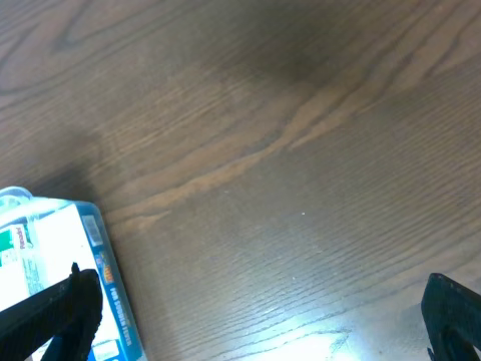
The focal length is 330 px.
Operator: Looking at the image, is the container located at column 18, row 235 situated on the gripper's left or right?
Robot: Left.
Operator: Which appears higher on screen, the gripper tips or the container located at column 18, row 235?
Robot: The container located at column 18, row 235.
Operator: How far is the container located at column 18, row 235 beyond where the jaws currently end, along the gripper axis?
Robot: ~187 mm.
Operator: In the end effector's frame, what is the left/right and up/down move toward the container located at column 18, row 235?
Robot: Left: 236 mm, then down: 107 mm.
